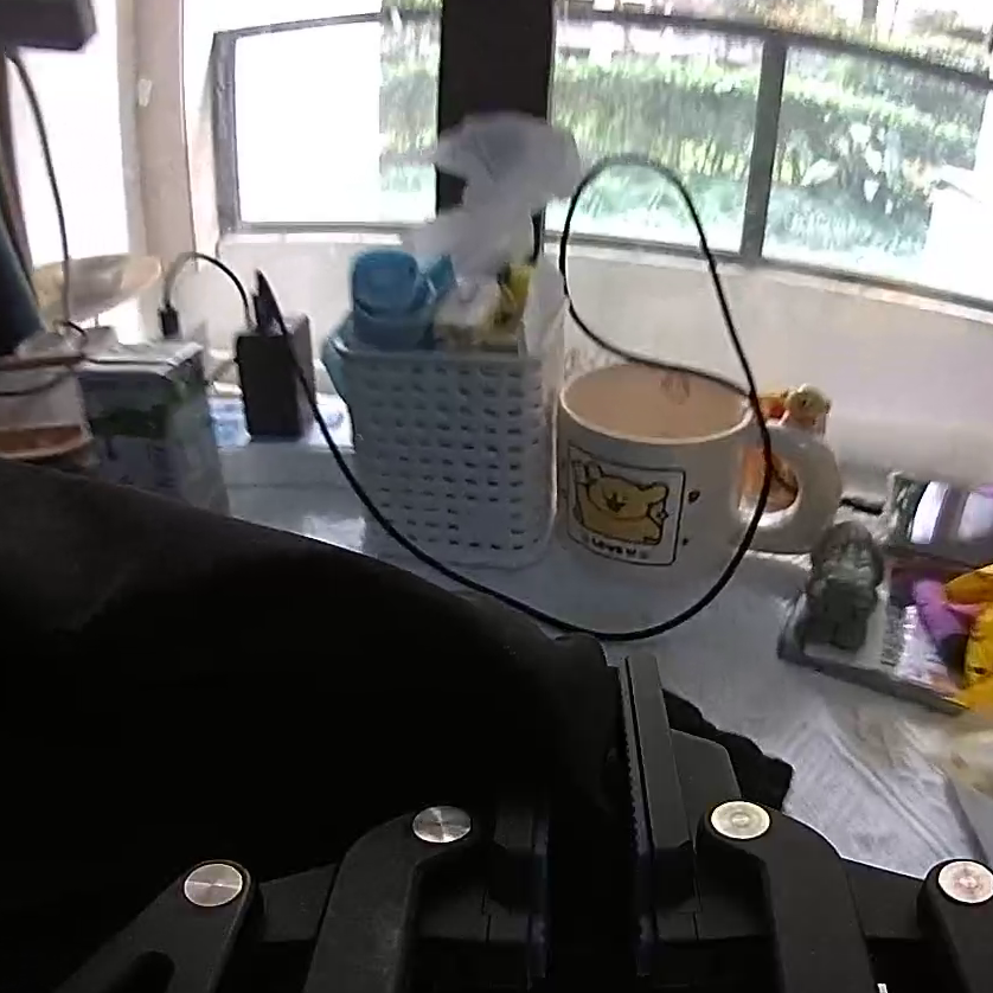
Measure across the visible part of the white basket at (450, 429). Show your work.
Real size ~ 9.4 cm
Edges: (355, 451), (553, 445)
Size in pixels = sqrt((553 - 355)**2 + (451 - 445)**2) = 198 px
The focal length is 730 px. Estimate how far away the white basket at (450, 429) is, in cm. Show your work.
Distance from the camera = focal length * real size / size in pixels = 730 * 9.4 / 198 = 34.7 cm
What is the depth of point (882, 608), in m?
0.325
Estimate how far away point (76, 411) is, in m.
0.362
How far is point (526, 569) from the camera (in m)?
0.356
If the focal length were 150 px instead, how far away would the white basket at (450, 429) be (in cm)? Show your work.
Distance from the camera = focal length * real size / size in pixels = 150 * 9.4 / 198 = 7.1 cm
